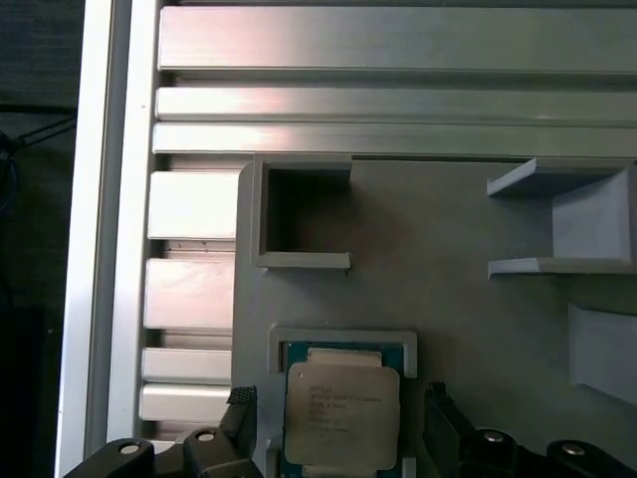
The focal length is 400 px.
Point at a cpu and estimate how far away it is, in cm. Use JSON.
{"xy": [342, 422], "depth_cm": 14.8}
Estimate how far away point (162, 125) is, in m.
0.183
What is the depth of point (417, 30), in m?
0.182
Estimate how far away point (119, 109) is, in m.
0.185
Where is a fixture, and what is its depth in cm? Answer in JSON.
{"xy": [448, 299], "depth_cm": 16.6}
